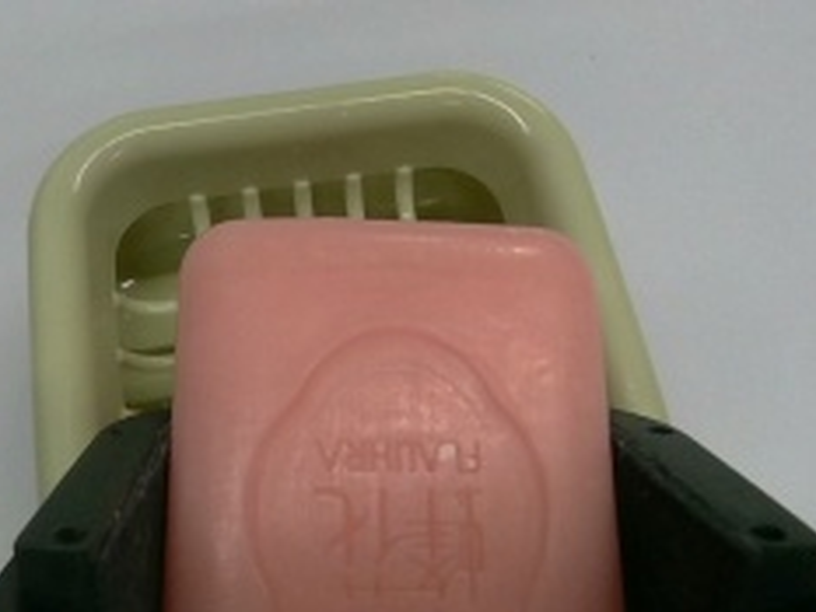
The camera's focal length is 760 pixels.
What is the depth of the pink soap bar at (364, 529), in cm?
8.0
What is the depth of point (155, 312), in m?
0.12
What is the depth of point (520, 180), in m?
0.12
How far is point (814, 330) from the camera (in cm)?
14.3
